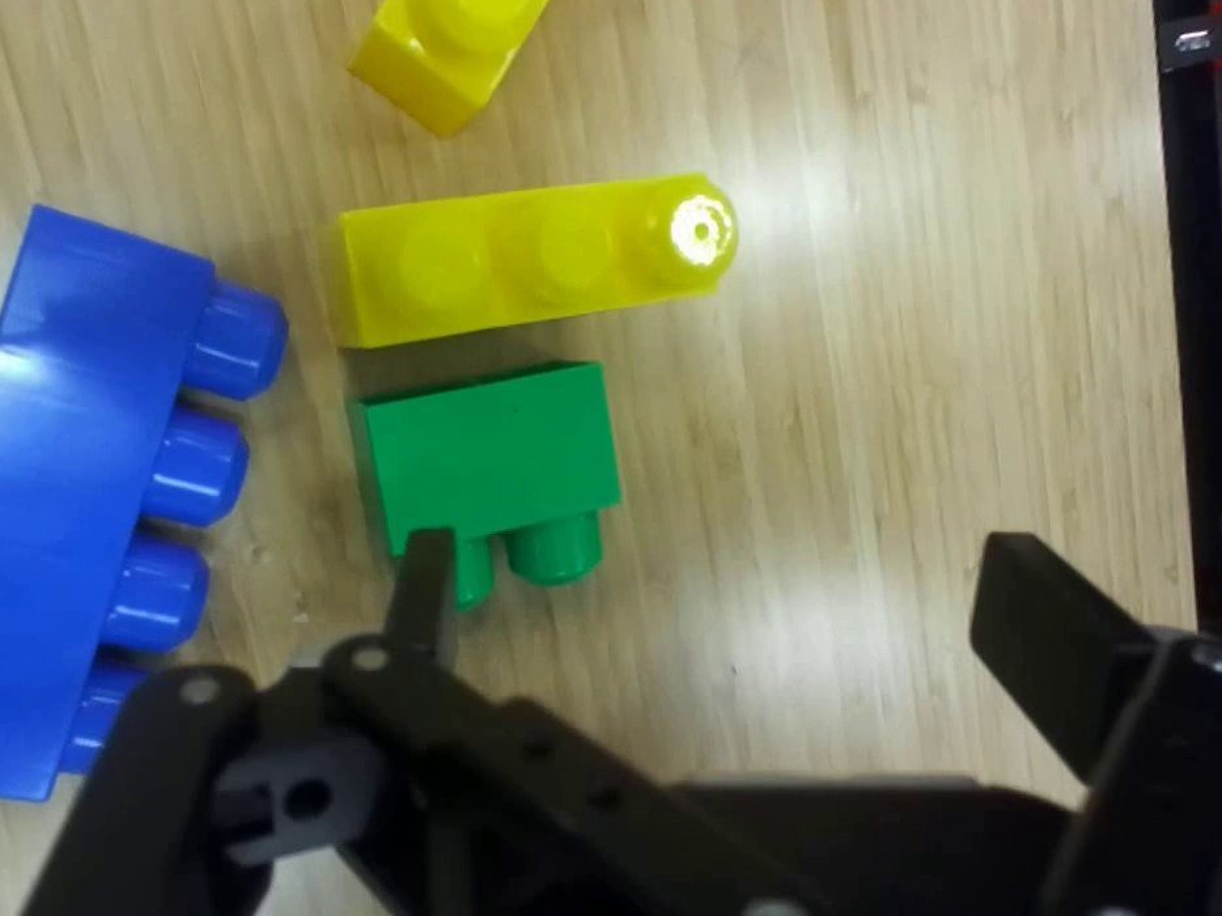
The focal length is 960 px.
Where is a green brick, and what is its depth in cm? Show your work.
Position in the image: (492, 450)
Endpoints: (371, 514), (616, 466)
Span in the image = √((616 − 371)² + (514 − 466)²) = 250 px
True span ≈ 6.3 cm
Depth = focal length × true span ÷ span in the image = 960 × 6.3 ÷ 250 = 24.2 cm
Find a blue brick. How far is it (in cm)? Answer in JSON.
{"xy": [49, 497], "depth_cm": 20.8}
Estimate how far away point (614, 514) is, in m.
0.285
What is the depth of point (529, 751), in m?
0.091
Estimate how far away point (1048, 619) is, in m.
0.139
